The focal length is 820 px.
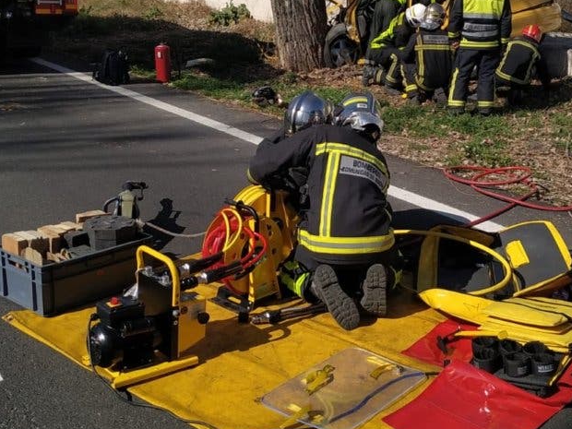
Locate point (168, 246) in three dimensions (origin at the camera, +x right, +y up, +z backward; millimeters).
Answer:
(-774, -209, -5555)

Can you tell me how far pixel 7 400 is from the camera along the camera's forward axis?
12.4ft

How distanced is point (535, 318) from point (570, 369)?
1.02ft

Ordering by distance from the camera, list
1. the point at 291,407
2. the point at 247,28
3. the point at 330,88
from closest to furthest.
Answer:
the point at 291,407, the point at 330,88, the point at 247,28

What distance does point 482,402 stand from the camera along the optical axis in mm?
3620

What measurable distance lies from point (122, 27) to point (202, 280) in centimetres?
1422

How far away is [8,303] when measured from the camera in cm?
473

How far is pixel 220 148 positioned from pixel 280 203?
142 inches

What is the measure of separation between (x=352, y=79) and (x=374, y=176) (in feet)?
23.2

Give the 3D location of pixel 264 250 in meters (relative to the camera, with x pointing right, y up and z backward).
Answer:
(-0.11, -0.19, -4.49)

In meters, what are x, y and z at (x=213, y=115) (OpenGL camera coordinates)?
(-0.85, 1.17, -9.76)

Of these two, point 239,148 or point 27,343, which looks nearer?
point 27,343

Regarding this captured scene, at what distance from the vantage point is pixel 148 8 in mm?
19739

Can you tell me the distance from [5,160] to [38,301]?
354cm

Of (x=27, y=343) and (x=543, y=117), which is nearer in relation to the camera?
(x=27, y=343)

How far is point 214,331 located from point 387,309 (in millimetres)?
941

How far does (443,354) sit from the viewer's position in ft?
13.4

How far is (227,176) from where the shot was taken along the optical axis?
724 cm

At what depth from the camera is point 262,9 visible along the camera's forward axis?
16.4 meters

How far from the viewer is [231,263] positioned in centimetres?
438

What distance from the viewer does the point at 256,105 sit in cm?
1003

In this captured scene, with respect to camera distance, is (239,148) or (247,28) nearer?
(239,148)

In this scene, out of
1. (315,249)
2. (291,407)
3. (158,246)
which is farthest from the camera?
(158,246)
